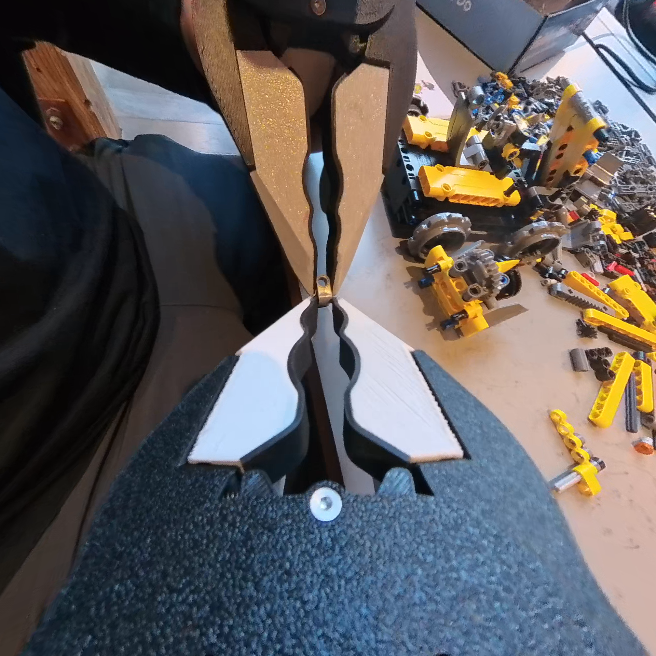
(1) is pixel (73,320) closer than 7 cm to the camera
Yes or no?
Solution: No
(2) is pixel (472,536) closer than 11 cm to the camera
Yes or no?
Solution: Yes
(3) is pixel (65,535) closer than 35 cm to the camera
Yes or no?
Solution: Yes
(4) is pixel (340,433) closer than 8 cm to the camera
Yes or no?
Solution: No
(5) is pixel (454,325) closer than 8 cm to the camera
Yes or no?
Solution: No
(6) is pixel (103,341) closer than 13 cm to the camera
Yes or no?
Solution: No
